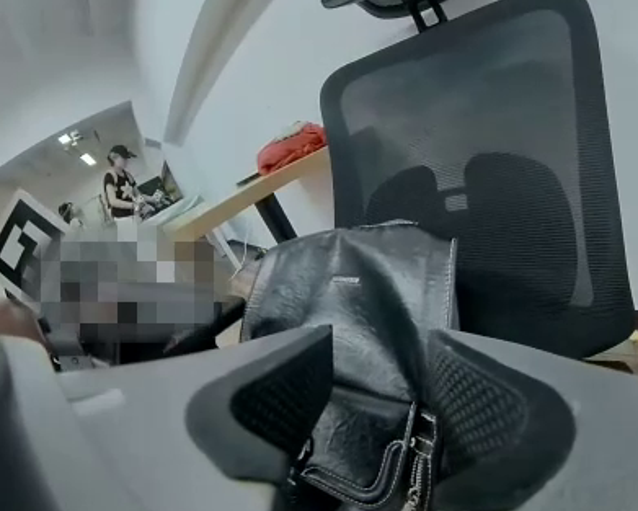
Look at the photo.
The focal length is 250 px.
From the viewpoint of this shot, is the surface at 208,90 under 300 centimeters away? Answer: Yes.
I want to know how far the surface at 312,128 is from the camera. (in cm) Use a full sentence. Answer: The surface at 312,128 appears at a camera distance of 59.8 centimeters.
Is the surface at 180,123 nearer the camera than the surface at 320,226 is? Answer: No.
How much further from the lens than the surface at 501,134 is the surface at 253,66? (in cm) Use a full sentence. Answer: Taking the surface at 501,134 as the reference, the surface at 253,66 is farther away by 65.2 centimeters.
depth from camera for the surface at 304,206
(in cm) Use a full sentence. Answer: From the lens, the surface at 304,206 is about 119.8 centimeters away.
